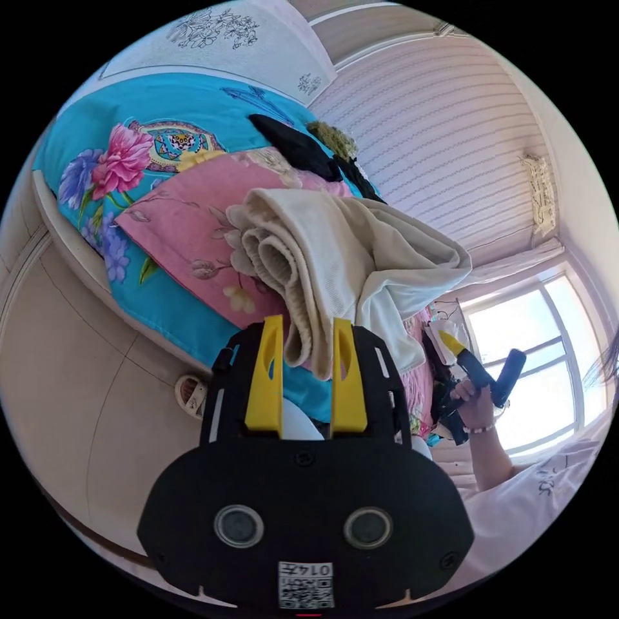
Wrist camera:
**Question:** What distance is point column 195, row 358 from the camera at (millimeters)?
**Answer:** 218

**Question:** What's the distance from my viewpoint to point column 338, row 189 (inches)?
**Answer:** 23.8

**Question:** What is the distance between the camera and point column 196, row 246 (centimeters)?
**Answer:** 18.0

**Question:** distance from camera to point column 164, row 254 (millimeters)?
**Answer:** 155

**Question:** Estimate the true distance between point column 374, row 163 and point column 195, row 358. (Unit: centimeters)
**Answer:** 214.2

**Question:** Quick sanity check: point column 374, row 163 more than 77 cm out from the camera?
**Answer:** Yes.

